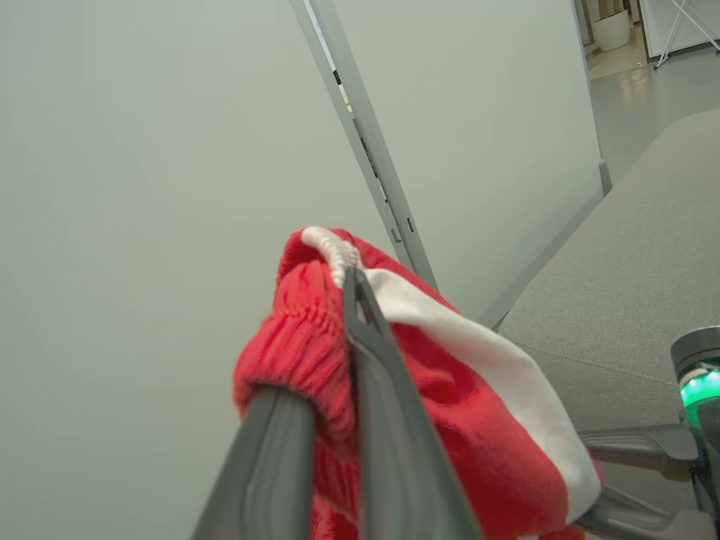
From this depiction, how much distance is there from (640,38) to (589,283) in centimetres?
463.2

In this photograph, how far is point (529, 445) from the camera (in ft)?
0.443

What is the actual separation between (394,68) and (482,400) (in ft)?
2.505

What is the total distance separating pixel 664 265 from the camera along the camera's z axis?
609 millimetres

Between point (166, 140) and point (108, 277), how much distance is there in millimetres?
210

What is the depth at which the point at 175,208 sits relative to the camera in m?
0.512

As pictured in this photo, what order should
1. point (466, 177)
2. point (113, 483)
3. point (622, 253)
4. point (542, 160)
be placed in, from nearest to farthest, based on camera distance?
point (113, 483) < point (622, 253) < point (466, 177) < point (542, 160)

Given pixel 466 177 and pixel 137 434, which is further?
pixel 466 177

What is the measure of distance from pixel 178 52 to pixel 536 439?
0.598 meters

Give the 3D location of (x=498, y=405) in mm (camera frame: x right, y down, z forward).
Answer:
(49, 48, 136)

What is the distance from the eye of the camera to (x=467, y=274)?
0.983 m

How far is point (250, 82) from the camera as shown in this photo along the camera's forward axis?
1.802 feet

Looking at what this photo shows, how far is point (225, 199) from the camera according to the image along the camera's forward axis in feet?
1.825

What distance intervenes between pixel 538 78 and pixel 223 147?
97.5 cm

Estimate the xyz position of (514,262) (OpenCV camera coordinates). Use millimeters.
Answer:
(450, -24, 1103)

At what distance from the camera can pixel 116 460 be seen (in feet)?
1.713

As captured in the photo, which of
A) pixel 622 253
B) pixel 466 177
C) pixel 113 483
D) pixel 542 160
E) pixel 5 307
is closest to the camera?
pixel 5 307

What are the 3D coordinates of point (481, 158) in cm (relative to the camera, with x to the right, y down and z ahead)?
(31.6, -29.1, 96.2)

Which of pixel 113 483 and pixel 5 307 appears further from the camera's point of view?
pixel 113 483

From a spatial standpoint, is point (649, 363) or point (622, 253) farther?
point (622, 253)

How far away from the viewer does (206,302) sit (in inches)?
22.24

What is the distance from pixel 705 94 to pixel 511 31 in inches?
101.80

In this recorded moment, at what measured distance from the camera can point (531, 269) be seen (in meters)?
1.159
